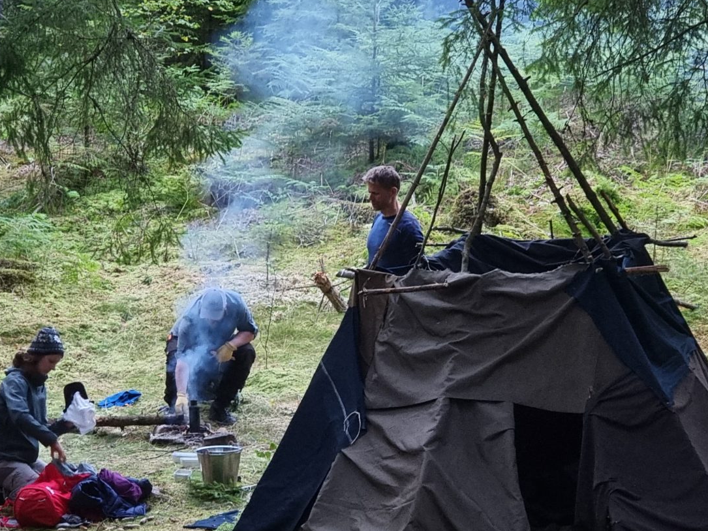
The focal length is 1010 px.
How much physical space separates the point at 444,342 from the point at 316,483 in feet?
3.43

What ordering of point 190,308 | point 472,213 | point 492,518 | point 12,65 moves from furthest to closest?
1. point 472,213
2. point 190,308
3. point 12,65
4. point 492,518

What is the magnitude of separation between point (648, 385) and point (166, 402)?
5.68 metres

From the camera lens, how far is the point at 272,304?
12.9 meters

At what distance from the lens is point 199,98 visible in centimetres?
1268

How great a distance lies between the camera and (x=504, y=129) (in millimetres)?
14495

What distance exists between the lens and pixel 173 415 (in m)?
9.24

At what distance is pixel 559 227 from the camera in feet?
43.1

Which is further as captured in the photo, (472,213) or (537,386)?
(472,213)

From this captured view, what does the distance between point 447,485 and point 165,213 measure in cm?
1079

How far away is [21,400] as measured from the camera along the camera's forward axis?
22.0 feet

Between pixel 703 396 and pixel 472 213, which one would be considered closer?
pixel 703 396

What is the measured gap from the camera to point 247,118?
15.2 m

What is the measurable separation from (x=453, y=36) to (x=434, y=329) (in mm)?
1734

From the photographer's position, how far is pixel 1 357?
40.1ft

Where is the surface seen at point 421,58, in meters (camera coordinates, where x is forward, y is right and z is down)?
(13.81, 0.92, -2.81)

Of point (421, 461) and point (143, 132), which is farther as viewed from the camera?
point (143, 132)

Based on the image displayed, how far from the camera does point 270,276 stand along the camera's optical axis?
1377 centimetres

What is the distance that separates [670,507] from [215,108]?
429 inches

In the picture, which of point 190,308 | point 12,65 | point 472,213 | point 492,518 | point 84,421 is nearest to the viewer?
point 492,518

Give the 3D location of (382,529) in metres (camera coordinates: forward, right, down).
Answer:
(5.04, 0.14, 1.33)

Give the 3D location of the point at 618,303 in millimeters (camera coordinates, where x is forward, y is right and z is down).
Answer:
(5365, 1410, 204)

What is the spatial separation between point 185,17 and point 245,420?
8.75 meters
